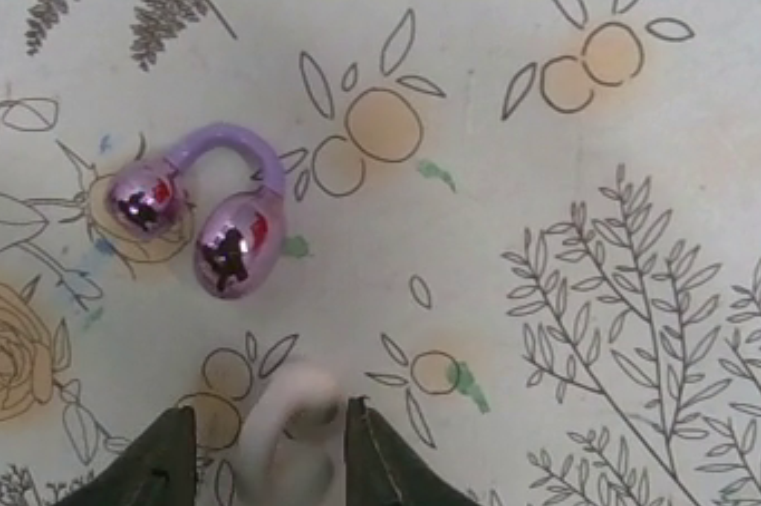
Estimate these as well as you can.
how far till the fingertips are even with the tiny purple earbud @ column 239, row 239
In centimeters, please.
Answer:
The tiny purple earbud @ column 239, row 239: 1.4 centimeters.
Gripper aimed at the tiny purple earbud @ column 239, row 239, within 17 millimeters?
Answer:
No
